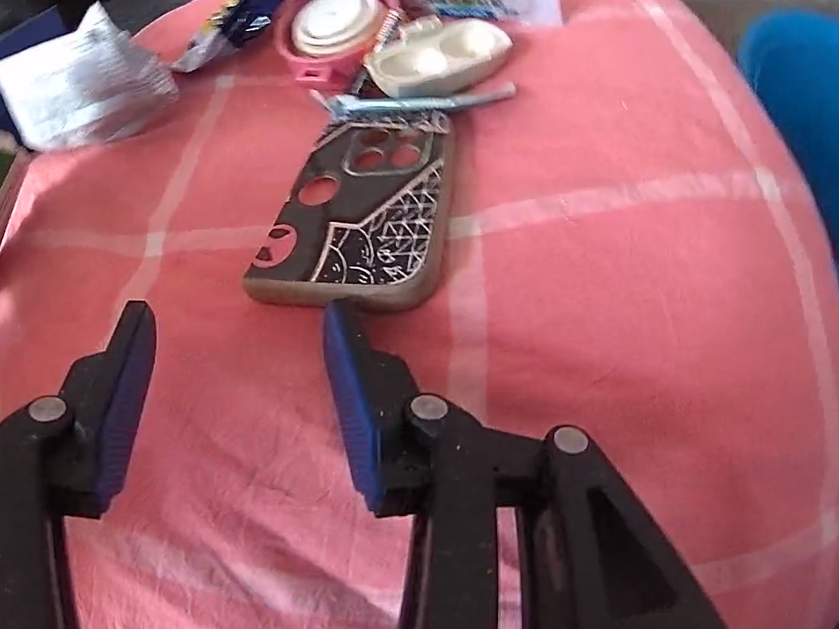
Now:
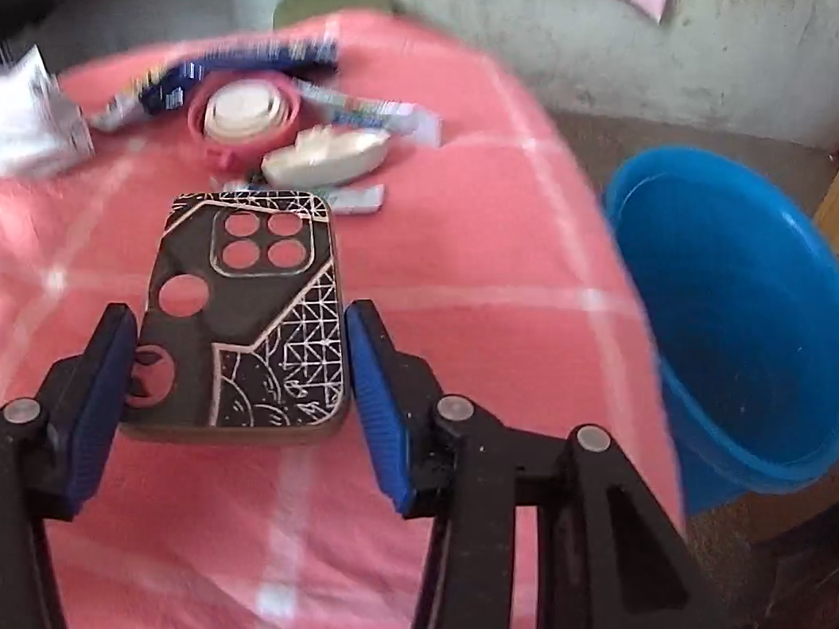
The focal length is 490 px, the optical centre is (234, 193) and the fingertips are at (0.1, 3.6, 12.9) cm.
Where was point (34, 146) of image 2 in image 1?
[112, 105]
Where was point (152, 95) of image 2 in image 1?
[233, 25]
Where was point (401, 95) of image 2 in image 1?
out of view
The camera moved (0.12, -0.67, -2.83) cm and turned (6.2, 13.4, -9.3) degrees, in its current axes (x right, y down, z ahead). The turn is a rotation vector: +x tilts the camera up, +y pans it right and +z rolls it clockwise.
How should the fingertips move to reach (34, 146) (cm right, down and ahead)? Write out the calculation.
Match in image 1: (112, 105)
Lens distortion: too large to triangulate
Estimated depth ≈ 21.9 cm
Right of the camera ≈ -9.5 cm
Down from the camera ≈ -2.2 cm
From the fingertips = (right, down, depth) - fingertips = (-9.5, -2.2, 21.9) - (0.1, 3.6, 12.9) = (-9.6, -5.8, 9.0) cm
Between the fingers? no
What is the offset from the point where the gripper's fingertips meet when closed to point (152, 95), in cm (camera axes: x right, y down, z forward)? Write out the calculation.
Match in image 1: (233, 25)
Lens distortion: too large to triangulate
Estimated depth ≈ 25.5 cm
Right of the camera ≈ -4.4 cm
Down from the camera ≈ -5.2 cm
From the fingertips = (right, down, depth) - fingertips = (-4.4, -5.2, 25.5) - (0.1, 3.6, 12.9) = (-4.5, -8.8, 12.6) cm
Between the fingers? no
